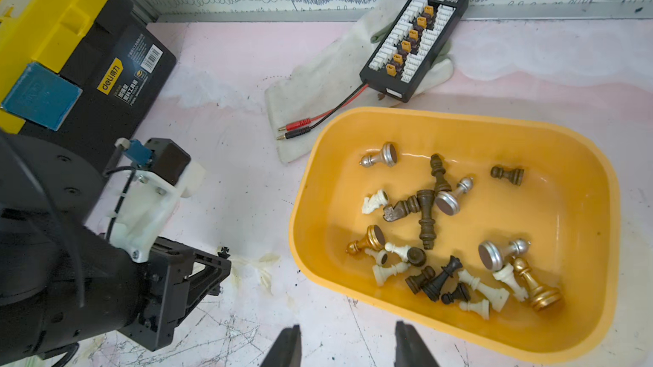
How far do the fingertips need to slide left or right to match up with the white pawn at pixel (x=496, y=295)?

Right by 12.8 centimeters

Would moving the gripper 6 centimeters in its pointing direction leave it still before the white pawn at pixel (x=496, y=295)?

Yep

